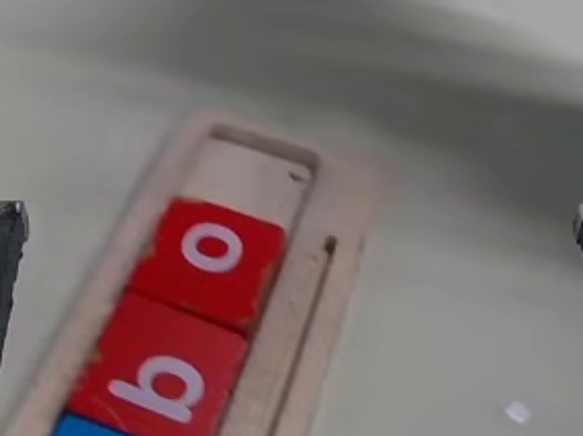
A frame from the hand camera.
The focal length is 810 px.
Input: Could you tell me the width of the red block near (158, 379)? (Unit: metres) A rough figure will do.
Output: My estimate is 0.03 metres.
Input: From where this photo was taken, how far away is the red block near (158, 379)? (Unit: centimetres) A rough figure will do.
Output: The red block near (158, 379) sits about 17 centimetres away.
